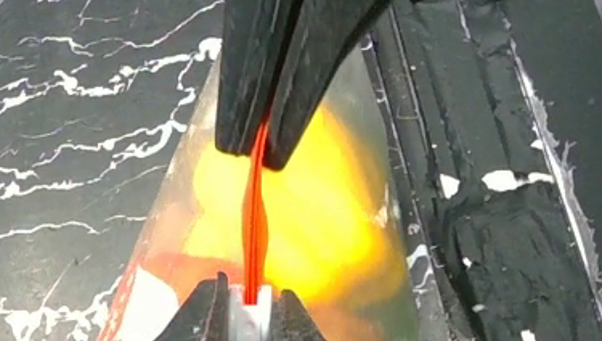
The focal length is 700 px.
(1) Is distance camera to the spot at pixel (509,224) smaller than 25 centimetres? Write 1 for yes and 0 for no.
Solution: 0
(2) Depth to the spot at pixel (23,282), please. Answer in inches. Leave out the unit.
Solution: 16.0
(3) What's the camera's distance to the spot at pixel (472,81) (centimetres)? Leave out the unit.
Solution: 43.0
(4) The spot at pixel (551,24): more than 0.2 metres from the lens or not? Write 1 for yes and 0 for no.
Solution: 1
